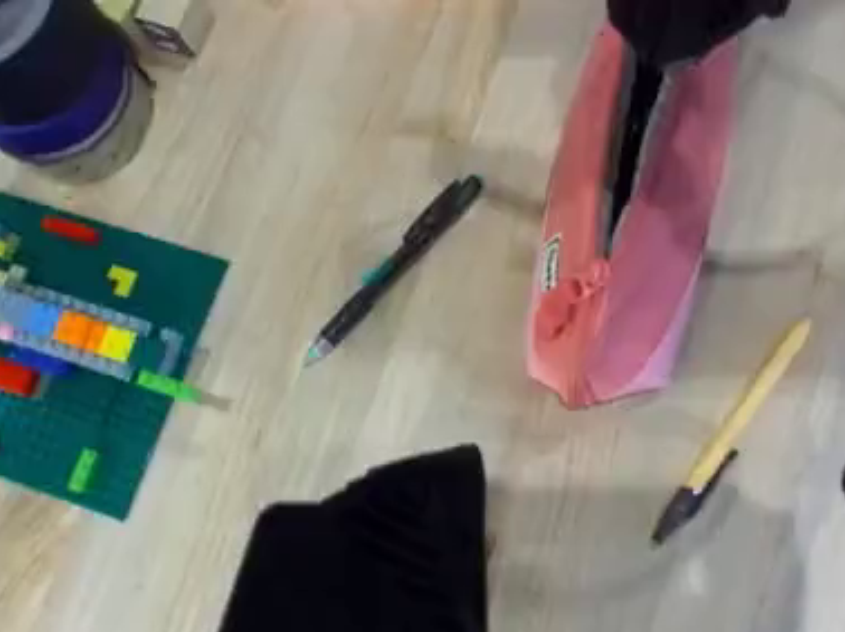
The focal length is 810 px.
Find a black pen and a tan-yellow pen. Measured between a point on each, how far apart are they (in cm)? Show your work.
Black pen: pixel (459, 193), depth: about 46.7 cm
Tan-yellow pen: pixel (718, 454), depth: about 42.9 cm
Gap across the image: about 20.2 cm
Depth gap = 46.7 - 42.9 = 3.8 cm
Total distance = sqrt(gap across the image^2 + depth gap^2) = sqrt(20.2^2 + 3.8^2) = 20.6 cm
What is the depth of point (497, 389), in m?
0.453
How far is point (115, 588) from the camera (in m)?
0.451
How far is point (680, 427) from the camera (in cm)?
44.0
